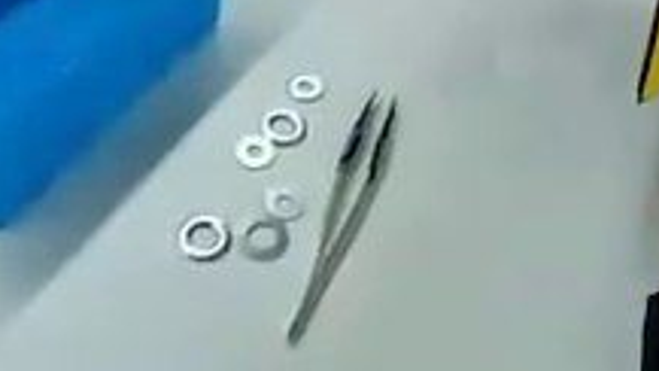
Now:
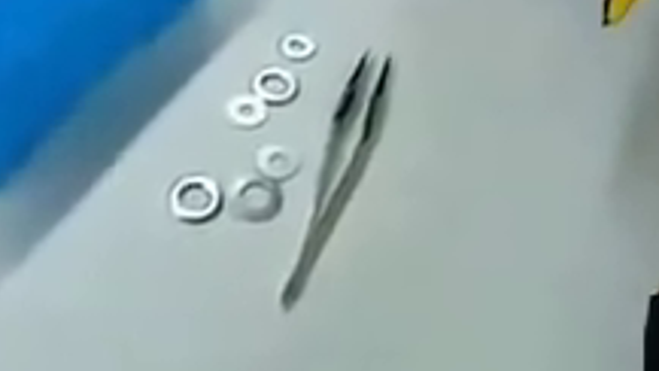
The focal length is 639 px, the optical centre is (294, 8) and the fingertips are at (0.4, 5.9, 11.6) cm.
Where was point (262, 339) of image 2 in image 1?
out of view
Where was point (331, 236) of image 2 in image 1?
[336, 276]
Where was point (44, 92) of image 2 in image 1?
[58, 128]
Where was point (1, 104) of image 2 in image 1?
[17, 139]
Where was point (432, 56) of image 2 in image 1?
[444, 104]
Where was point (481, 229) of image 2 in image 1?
[484, 270]
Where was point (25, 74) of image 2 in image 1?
[41, 109]
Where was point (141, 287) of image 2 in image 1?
[150, 321]
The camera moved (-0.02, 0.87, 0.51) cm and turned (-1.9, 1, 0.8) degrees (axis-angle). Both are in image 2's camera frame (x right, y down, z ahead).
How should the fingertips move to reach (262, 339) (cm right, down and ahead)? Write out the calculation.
Same point in image 1: out of view, so can't triangulate
Estimated depth ≈ 18.1 cm
Right of the camera ≈ -1.0 cm
Down from the camera ≈ 10.4 cm
From the fingertips = (right, down, depth) − fingertips = (-1.0, 10.4, 18.1) − (0.4, 5.9, 11.6) = (-1.4, 4.5, 6.5) cm
Would closing now pinch that exact spot? no
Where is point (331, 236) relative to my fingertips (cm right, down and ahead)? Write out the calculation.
Same point in image 1: (336, 276)
Lens distortion: too large to triangulate
Estimated depth ≈ 21.2 cm
Right of the camera ≈ 1.3 cm
Down from the camera ≈ 7.9 cm
From the fingertips = (right, down, depth) − fingertips = (1.3, 7.9, 21.2) − (0.4, 5.9, 11.6) = (0.9, 2.0, 9.6) cm
Would closing now pinch that exact spot? no
